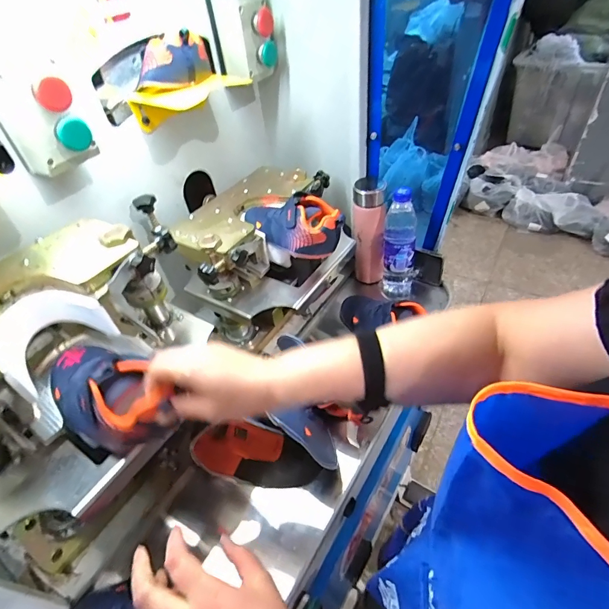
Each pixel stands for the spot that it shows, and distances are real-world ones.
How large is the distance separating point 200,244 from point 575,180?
99.30 inches

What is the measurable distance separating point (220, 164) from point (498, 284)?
5.081 feet

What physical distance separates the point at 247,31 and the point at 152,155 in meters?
0.262

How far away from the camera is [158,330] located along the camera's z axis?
55.2 cm

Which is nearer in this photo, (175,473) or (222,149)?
(175,473)

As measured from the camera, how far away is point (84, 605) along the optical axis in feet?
1.513

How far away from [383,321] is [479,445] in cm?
46.9

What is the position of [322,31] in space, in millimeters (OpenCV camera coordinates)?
(33, -509, 701)

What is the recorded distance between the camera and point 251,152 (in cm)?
84.5

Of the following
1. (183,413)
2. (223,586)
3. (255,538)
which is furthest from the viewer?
(255,538)

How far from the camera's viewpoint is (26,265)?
444mm

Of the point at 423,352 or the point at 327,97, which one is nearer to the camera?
the point at 423,352

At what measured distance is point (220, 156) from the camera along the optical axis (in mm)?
770

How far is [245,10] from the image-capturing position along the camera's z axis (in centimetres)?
61.3

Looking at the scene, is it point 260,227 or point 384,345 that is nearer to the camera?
point 384,345

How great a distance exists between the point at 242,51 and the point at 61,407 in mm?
618

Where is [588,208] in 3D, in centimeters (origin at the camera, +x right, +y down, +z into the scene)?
(156.1, -52.5, 206.9)

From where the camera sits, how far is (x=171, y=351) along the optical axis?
391 millimetres

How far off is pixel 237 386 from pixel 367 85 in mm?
598

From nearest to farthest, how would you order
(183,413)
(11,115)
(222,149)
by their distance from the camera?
(183,413), (11,115), (222,149)

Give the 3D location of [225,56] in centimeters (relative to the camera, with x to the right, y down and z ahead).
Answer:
(-14.3, -44.8, 68.0)

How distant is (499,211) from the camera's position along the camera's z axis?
7.644 ft

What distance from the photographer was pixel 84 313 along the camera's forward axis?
0.435 meters
